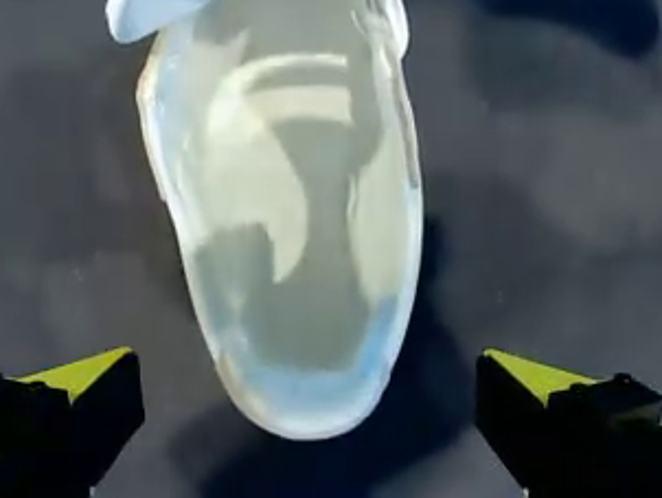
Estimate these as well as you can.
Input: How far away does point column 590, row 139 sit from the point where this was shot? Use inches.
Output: 9.6 in
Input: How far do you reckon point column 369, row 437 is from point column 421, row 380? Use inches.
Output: 1.8 in
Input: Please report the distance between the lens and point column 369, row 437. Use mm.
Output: 261 mm
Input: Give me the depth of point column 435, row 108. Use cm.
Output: 23.7 cm
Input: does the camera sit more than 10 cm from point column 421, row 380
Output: yes
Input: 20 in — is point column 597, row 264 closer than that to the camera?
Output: yes
